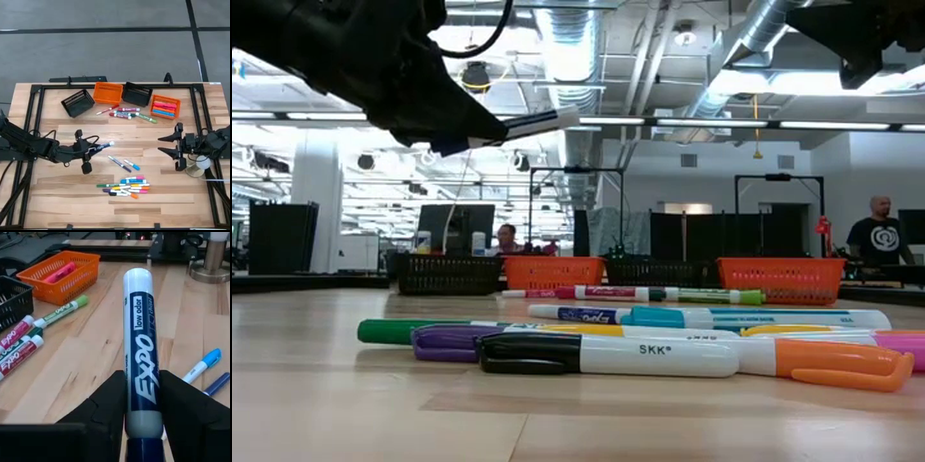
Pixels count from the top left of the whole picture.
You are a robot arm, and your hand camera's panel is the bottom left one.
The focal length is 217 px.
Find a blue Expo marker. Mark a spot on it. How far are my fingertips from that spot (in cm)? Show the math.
Where the fingertips would meet: at (143, 381), depth ≈ 11.0 cm
Blue Expo marker: at (138, 355), depth ≈ 9.9 cm
Forward = object depth - fingertip depth = 9.9 - 11.0 = -1.1 cm
Right of the fingertips ≈ -0.3 cm
Down from the fingertips ≈ -1.4 cm
Straight-line distance = sqrt(forward^2 + right^2 + down^2) = sqrt((-1.1)^2 + (-0.3)^2 + (-1.4)^2) = 1.8 cm
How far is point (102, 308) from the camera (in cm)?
42.5
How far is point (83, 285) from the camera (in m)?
0.478
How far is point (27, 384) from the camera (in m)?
0.294
